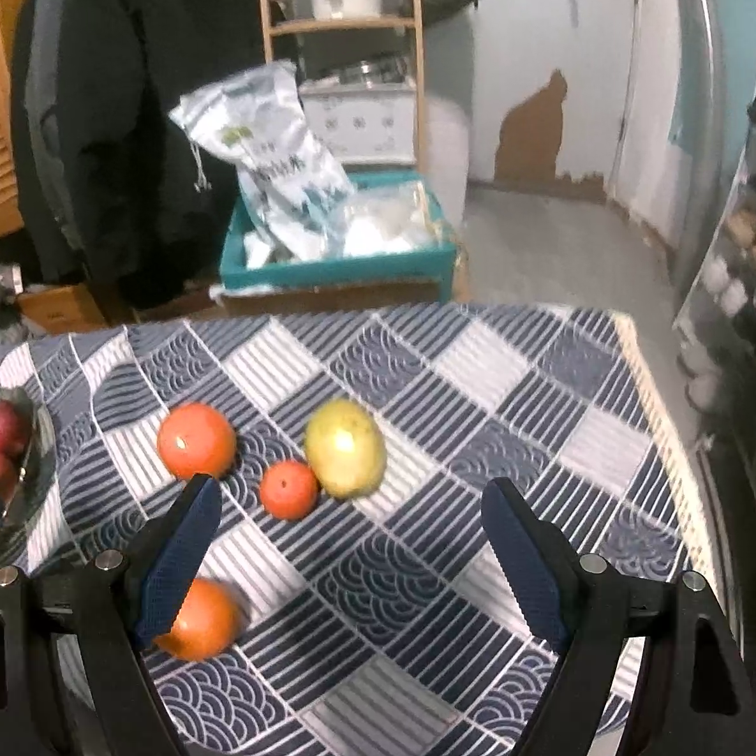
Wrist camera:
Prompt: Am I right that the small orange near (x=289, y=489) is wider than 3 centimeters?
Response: Yep

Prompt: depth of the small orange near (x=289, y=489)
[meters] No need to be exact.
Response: 0.28 meters

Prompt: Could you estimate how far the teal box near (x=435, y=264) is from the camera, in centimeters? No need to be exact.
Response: 55 centimeters

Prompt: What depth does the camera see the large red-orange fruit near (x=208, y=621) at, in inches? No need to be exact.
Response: 8 inches

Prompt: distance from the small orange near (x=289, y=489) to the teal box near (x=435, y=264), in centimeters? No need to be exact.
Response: 40 centimeters

